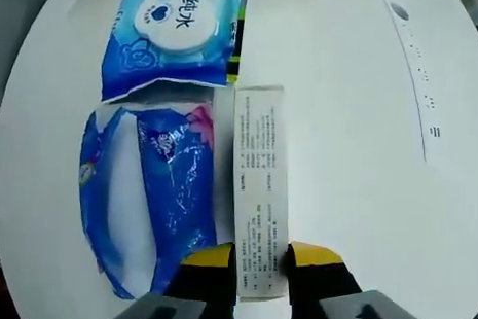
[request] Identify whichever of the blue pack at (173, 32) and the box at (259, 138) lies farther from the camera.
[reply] The blue pack.
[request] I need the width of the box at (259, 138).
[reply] 2.6 cm.
